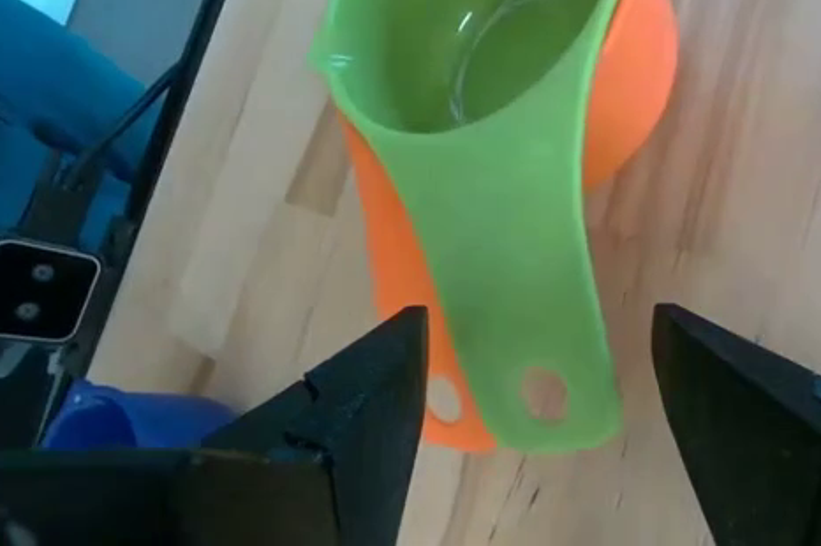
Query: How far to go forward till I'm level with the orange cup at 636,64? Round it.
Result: Something like 3 cm.
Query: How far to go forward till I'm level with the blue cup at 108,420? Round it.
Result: Something like 7 cm.
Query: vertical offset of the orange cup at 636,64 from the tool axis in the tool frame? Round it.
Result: Go 5 cm up.
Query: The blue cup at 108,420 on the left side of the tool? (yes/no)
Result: yes
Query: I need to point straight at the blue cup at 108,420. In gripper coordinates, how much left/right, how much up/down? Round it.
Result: It's 15 cm left and 8 cm down.
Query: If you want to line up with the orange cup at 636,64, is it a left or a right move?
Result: The answer is right.
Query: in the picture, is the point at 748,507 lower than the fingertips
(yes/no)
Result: Yes.
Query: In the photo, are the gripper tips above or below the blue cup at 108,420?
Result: The gripper tips appear above the blue cup at 108,420 in the photo.
